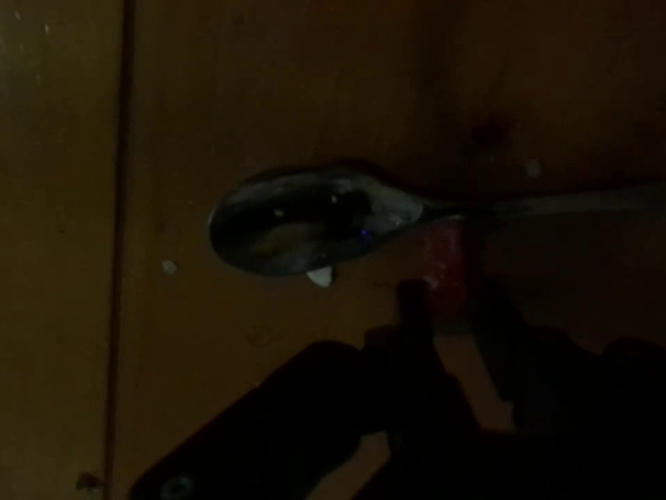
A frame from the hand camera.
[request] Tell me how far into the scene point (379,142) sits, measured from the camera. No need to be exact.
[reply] 14 centimetres.
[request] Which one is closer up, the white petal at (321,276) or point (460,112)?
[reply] Pretty sure it's point (460,112).
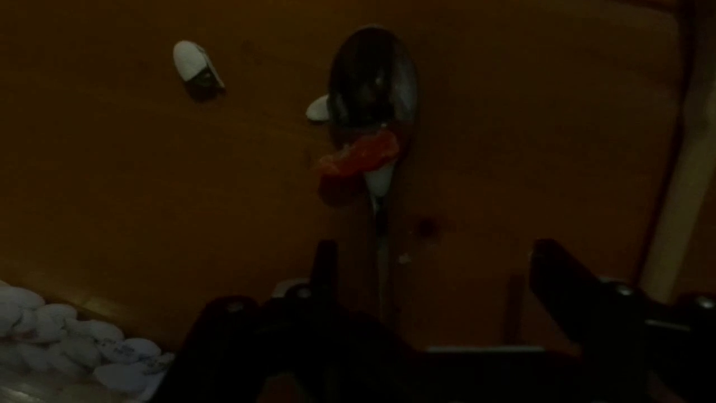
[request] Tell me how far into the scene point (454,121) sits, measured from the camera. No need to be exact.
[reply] 16 centimetres.
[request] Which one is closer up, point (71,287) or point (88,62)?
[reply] Pretty sure it's point (88,62).
